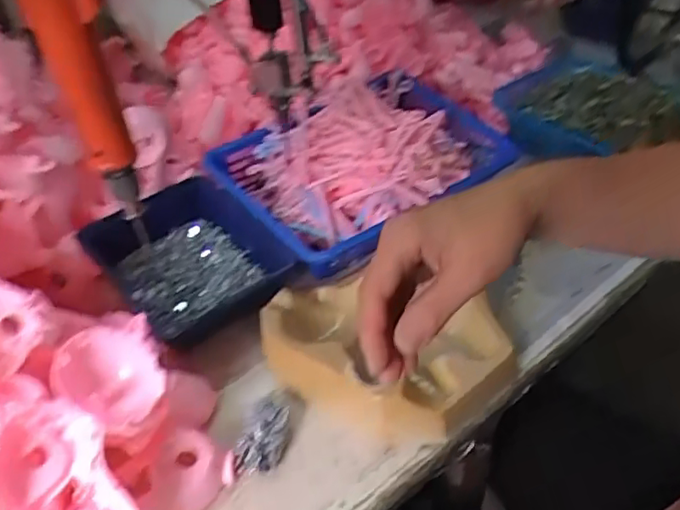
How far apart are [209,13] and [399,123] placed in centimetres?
26.9

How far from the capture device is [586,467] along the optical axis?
640 mm

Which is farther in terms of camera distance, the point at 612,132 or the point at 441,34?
the point at 441,34

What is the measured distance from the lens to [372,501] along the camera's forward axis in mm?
431

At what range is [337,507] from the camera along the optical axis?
0.430 metres

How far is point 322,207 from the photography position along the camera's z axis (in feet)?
1.970

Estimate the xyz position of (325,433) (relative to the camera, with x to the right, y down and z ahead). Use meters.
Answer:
(-0.011, 0.138, 0.471)

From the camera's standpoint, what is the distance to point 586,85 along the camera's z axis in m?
0.685

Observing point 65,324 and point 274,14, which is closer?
point 274,14

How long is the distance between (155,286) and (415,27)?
18.15 inches

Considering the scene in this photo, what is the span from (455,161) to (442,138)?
1.22 inches

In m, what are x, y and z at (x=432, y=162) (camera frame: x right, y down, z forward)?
(0.093, -0.093, 0.616)

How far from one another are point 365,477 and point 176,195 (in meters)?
0.330

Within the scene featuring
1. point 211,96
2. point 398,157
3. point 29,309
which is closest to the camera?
point 29,309

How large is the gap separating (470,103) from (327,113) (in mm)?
222

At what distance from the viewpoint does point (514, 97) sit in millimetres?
730

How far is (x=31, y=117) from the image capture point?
2.157ft

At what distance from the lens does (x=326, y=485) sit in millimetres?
445

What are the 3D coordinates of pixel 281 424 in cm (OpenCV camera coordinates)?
(-4.4, 12.9, 46.5)

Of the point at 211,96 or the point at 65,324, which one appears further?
the point at 211,96

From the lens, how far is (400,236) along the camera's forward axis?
34.6 centimetres

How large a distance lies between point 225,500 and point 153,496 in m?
0.051

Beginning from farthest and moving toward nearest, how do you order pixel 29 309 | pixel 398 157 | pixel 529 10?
1. pixel 529 10
2. pixel 398 157
3. pixel 29 309
